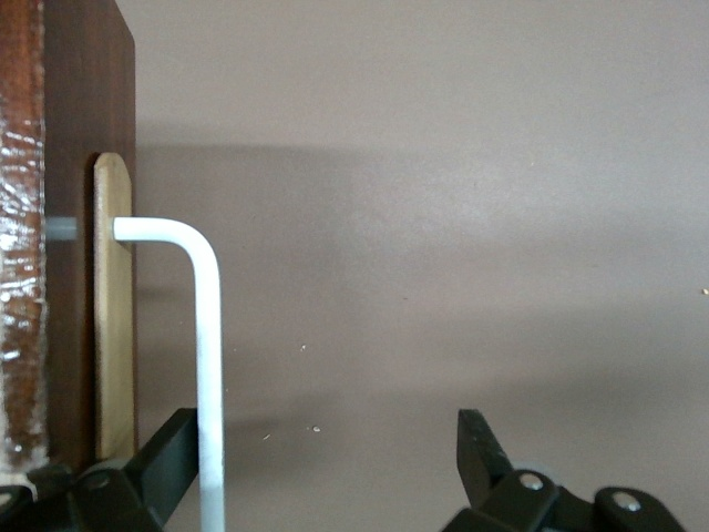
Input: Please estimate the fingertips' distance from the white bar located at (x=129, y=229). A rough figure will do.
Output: Around 10 cm
